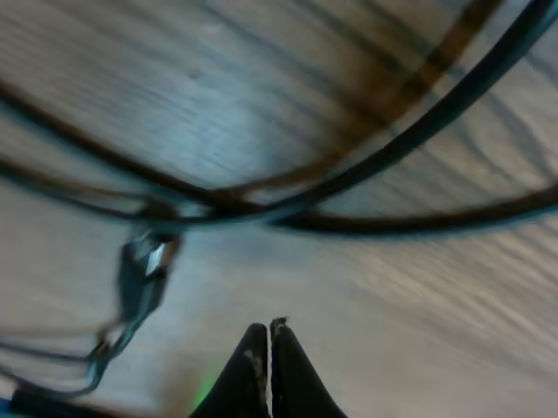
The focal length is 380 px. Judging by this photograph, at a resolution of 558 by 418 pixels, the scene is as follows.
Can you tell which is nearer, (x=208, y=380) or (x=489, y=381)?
(x=489, y=381)

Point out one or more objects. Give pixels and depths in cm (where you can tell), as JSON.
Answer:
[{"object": "cables", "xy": [249, 213]}, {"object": "plug", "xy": [142, 272], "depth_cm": 13.5}]

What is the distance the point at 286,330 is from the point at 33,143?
0.080 meters

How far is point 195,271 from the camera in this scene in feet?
0.423

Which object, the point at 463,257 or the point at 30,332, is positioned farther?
the point at 30,332

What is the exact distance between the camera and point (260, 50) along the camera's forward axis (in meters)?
0.069

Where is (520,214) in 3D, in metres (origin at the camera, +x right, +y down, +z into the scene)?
(0.056, 0.001, 0.088)

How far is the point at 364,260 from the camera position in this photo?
0.360 feet

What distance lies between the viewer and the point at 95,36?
72mm

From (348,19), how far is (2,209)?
0.396 feet

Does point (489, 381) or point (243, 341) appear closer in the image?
point (243, 341)

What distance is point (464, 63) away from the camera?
0.065 meters

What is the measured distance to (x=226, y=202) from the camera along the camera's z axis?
101mm

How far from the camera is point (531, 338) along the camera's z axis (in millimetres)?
126

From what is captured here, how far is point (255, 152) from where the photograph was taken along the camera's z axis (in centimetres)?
8.7

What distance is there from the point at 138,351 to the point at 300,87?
175 mm

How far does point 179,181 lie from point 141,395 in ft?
0.730

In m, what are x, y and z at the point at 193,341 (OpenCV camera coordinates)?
(-0.040, 0.062, 0.175)
